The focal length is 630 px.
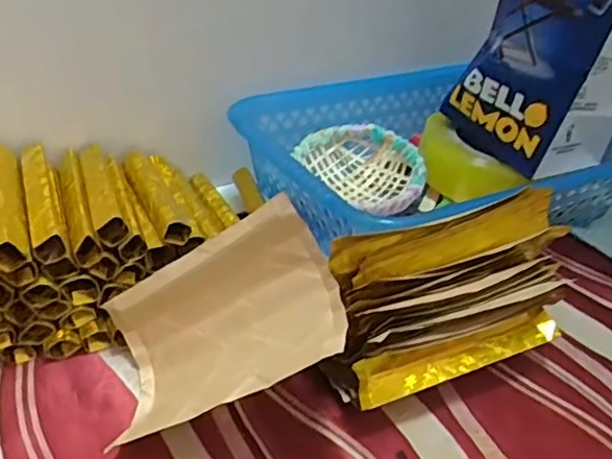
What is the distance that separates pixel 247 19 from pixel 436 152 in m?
0.350

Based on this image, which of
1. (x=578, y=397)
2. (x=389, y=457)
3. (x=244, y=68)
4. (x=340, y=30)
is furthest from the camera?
(x=244, y=68)

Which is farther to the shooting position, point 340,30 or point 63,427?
point 340,30

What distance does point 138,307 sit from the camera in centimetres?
41.9

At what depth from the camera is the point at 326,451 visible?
0.375 meters

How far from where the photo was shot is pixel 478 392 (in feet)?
1.350

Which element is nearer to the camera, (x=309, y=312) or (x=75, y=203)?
(x=309, y=312)

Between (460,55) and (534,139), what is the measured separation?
5.26 inches

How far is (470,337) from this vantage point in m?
0.402

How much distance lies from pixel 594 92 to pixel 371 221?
0.845 ft

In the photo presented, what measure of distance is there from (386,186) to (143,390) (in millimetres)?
292

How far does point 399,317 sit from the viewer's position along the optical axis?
1.233 feet

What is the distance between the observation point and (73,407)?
39.8cm

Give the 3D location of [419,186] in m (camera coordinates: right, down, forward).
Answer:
(0.099, -0.038, 0.550)

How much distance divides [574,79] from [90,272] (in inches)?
15.14

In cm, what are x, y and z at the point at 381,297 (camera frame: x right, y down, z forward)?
(4.5, 4.1, 38.3)

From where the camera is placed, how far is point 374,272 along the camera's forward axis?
40.0cm

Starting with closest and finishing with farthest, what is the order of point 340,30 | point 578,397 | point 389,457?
1. point 389,457
2. point 578,397
3. point 340,30

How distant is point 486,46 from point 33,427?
0.464 meters

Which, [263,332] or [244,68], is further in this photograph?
[244,68]

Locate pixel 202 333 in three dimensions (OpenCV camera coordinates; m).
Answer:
(-0.066, 0.067, 0.408)

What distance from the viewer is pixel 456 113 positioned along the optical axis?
58.9cm

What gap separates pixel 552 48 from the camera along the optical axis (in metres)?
0.486
